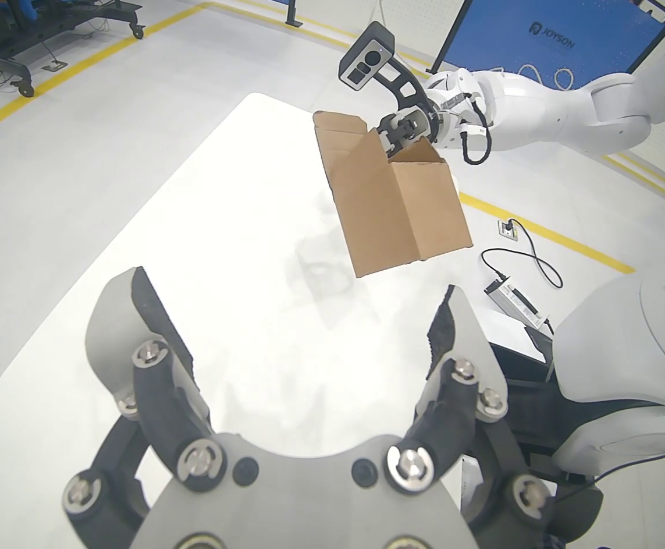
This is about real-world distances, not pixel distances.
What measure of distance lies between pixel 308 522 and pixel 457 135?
18.22 inches

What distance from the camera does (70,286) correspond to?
873 mm

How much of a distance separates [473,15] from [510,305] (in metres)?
2.48

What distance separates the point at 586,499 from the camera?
0.62 metres

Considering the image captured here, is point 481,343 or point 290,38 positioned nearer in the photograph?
point 481,343

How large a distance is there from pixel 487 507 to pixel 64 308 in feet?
1.51

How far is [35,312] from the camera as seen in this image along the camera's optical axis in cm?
80.3

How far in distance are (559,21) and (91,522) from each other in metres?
3.48

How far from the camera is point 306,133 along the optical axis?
2.204ft

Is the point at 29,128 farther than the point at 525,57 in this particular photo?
No

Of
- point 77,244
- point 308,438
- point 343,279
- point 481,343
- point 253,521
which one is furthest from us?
point 77,244

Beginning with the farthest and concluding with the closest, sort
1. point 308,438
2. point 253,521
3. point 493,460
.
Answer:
1. point 308,438
2. point 493,460
3. point 253,521

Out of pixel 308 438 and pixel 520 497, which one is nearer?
pixel 520 497

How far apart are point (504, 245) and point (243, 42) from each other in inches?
97.33

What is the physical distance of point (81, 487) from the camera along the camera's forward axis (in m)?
0.06

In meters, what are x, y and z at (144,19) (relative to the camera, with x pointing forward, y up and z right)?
(1.988, 2.084, -1.516)

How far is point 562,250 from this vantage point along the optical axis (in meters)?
1.79

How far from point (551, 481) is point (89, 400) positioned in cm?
90.9

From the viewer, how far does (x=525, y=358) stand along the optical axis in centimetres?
81.4

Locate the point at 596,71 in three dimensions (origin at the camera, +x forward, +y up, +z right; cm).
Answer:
(232.0, 173.4, 227.1)

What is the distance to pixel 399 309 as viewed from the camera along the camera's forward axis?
487mm

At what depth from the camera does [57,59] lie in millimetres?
1484

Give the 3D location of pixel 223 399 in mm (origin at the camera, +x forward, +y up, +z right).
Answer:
(328, -153, -134)
